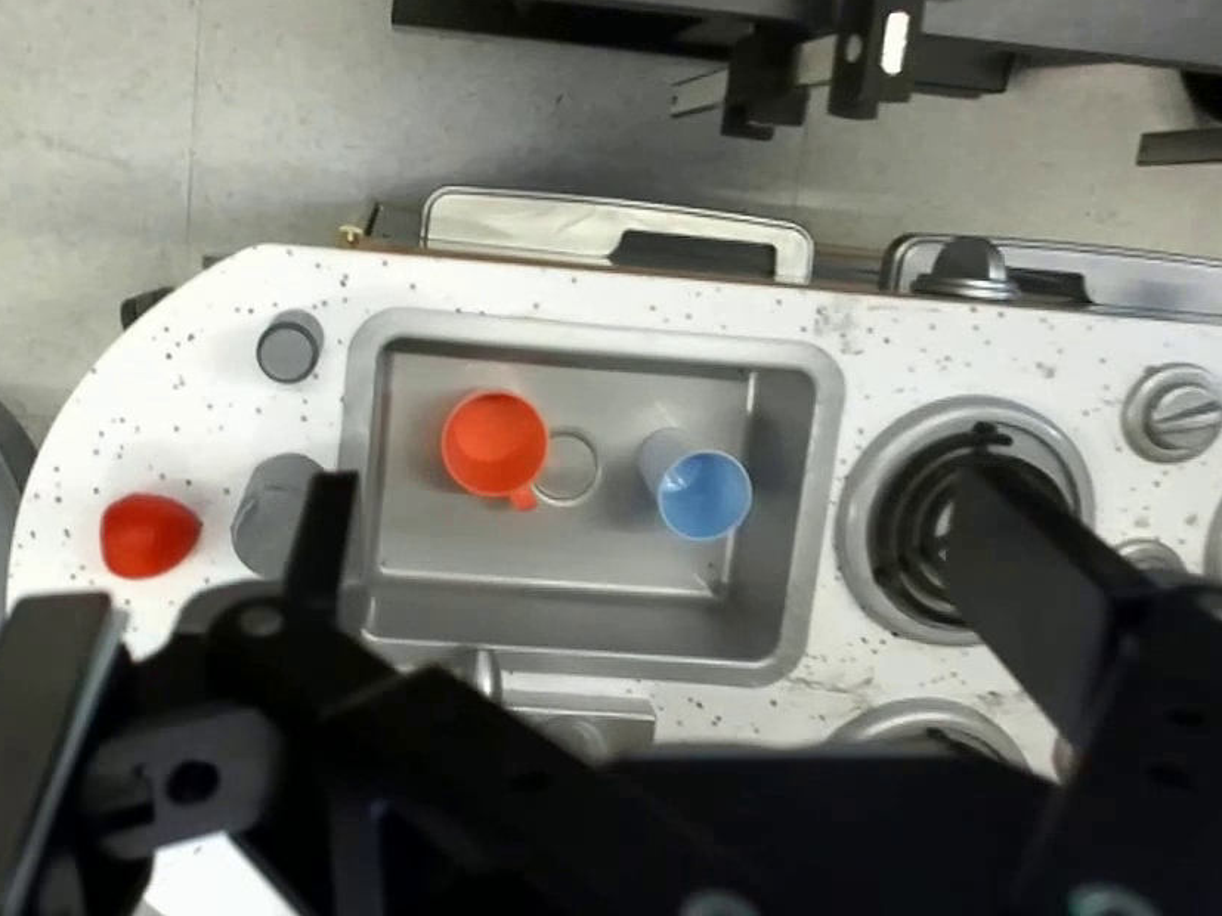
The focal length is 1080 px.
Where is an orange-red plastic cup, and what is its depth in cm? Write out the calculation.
Location: (494, 442)
Edge pixels: (441, 432), (547, 456)
Size in pixels = √((547 - 441)² + (456 - 432)²) = 109 px
Physical size ≈ 5.8 cm
Distance = focal length · physical size / size in pixels = 1080 · 5.8 / 109 = 57.5 cm
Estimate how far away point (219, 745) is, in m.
0.10
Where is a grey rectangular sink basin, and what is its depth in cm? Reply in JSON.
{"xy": [566, 618], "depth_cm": 59.4}
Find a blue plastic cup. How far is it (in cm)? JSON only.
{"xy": [705, 497], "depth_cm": 55.3}
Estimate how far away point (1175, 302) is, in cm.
65.2
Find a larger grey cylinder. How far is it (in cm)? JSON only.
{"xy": [266, 519], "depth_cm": 49.0}
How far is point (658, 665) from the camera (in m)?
0.56
